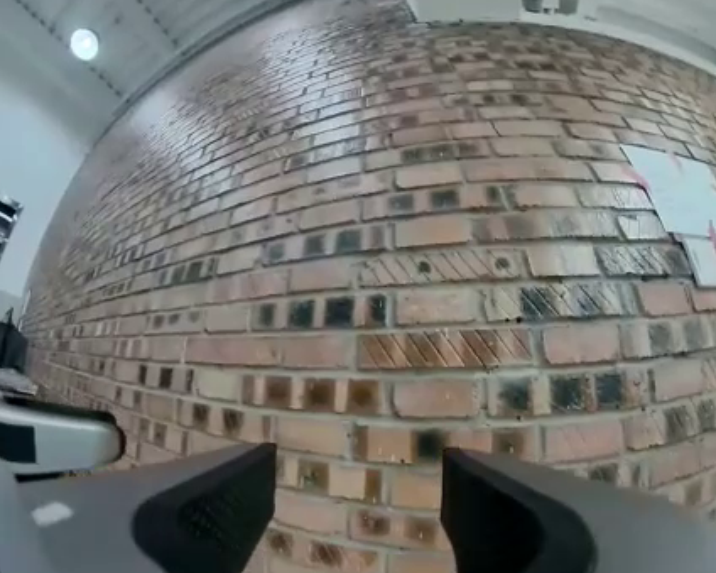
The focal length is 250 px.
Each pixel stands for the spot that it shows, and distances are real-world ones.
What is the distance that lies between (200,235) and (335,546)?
685 mm

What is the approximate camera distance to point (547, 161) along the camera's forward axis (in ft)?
1.25

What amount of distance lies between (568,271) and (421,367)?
0.25 m

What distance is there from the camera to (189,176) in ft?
2.37

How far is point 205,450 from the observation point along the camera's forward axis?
1.153 ft

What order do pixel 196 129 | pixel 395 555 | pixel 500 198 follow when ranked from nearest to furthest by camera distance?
pixel 395 555, pixel 500 198, pixel 196 129

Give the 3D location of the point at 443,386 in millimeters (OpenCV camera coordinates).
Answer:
(109, 124, 296)

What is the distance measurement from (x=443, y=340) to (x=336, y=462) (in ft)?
0.72

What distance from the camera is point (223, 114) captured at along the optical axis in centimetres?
85.0

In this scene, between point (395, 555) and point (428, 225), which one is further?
point (428, 225)

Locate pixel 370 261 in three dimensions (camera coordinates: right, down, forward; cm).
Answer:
(2.0, -4.0, 40.0)

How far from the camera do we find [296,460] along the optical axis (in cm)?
30.7

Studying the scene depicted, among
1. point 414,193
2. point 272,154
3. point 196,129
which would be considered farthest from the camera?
point 196,129

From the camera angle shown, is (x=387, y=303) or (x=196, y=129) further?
(x=196, y=129)

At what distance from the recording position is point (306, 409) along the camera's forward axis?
0.33 meters

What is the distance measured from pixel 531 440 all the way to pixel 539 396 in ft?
0.18

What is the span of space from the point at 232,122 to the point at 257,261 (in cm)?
66.0

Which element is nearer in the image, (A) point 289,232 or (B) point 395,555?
(B) point 395,555

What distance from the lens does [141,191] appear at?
0.87 m

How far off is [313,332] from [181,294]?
36.3 centimetres

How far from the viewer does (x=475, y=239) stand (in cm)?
36.3

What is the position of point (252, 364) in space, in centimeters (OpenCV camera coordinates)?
(-17.5, 12.5, 38.8)

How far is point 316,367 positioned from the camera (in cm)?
35.5
